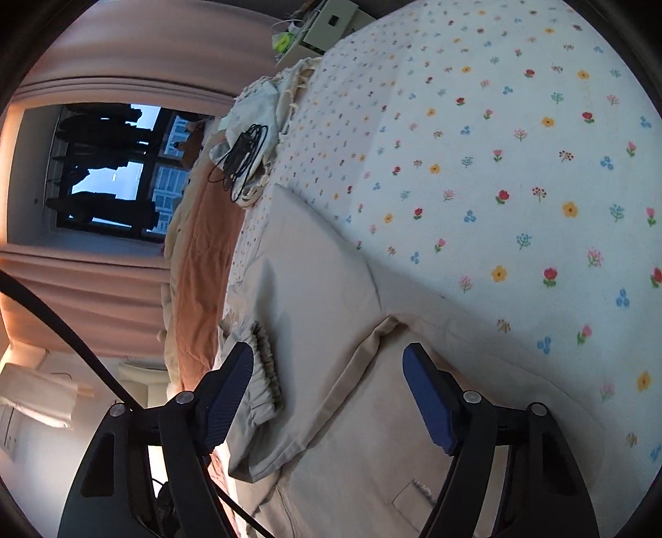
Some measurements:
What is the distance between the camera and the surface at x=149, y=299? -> ~1.332 meters.
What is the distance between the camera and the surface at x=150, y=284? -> ~1.340 meters.
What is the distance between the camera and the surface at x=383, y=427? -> ~0.135 meters.
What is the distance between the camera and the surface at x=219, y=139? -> ~0.643 meters.
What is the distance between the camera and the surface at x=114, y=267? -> ~1.164 meters.
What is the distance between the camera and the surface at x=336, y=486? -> ~0.157 meters.
